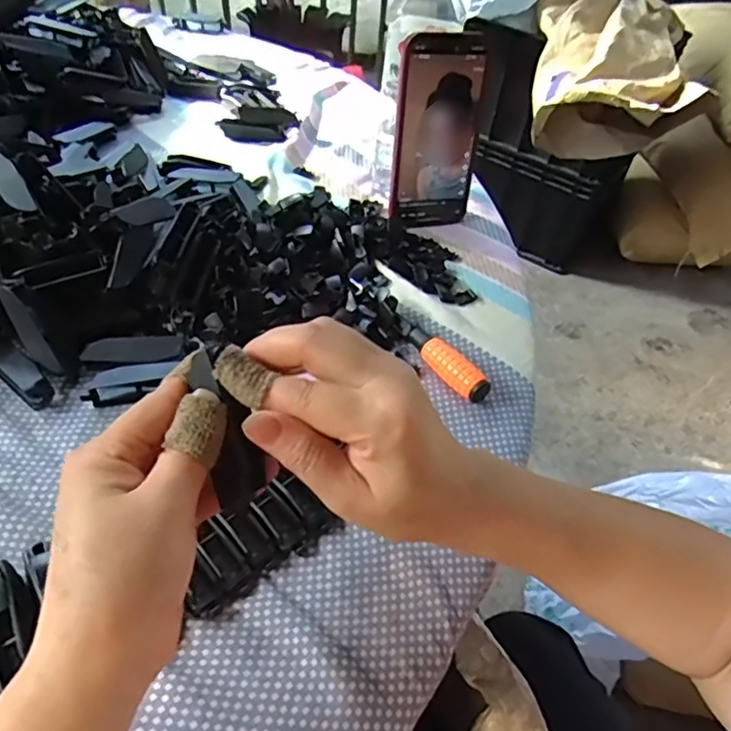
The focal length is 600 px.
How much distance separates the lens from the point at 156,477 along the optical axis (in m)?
0.216

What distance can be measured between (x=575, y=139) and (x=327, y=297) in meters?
1.327

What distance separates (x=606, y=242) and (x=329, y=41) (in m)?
1.472

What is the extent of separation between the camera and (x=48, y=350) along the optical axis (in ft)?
1.290

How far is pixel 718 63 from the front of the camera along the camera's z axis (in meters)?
1.750

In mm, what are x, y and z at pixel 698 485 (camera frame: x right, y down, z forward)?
(575, 208, 1027)

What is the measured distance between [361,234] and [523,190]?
60.56 inches

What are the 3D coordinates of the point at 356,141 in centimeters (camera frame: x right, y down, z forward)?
(-1.1, -25.3, 67.3)

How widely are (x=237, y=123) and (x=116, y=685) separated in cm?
60.0

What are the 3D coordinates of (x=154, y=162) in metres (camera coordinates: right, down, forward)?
(-0.206, -0.198, 0.581)

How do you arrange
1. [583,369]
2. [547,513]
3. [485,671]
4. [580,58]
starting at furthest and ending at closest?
[583,369] > [580,58] > [485,671] > [547,513]

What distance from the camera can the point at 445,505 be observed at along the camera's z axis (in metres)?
0.249

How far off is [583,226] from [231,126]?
58.72 inches

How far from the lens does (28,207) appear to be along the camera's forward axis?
413mm

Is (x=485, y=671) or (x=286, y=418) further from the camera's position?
(x=485, y=671)

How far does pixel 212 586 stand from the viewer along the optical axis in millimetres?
309

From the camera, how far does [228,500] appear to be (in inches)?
10.07

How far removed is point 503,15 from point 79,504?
1.859m

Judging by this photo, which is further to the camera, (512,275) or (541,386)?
(541,386)

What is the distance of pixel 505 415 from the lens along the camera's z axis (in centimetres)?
41.1

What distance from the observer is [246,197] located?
1.802ft

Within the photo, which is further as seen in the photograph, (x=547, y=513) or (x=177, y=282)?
(x=177, y=282)

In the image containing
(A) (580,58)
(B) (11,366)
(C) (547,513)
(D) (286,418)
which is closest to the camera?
(D) (286,418)
